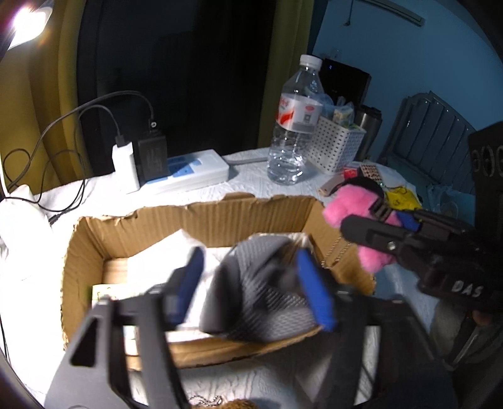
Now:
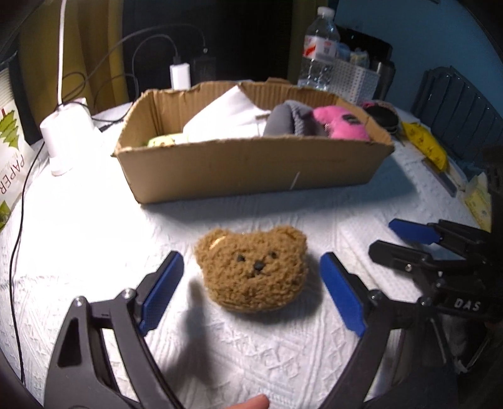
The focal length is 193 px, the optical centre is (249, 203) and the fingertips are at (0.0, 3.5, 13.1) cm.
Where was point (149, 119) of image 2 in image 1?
[89, 249]
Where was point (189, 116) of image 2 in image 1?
[133, 243]
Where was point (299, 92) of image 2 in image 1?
[266, 206]
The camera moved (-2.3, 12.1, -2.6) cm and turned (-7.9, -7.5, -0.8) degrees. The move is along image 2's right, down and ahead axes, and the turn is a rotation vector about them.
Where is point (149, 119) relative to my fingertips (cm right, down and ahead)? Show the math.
Same point in image 1: (89, 249)
Lens distortion: too large to triangulate
Depth ≈ 18.7 cm
Right of the camera ≈ -11.6 cm
Down from the camera ≈ -9.7 cm
Offset = (right, down, depth) - fingertips = (-11.6, -9.7, 18.7) - (0.0, 3.5, 13.1) = (-11.6, -13.2, 5.6) cm
Would the fingertips close on that exact spot? no
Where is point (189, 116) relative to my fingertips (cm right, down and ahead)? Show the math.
Same point in image 1: (133, 243)
Lens distortion: too large to triangulate
Depth ≈ 21.1 cm
Right of the camera ≈ -7.3 cm
Down from the camera ≈ -10.6 cm
Offset = (right, down, depth) - fingertips = (-7.3, -10.6, 21.1) - (0.0, 3.5, 13.1) = (-7.3, -14.1, 8.0) cm
Would the fingertips close on that exact spot? no
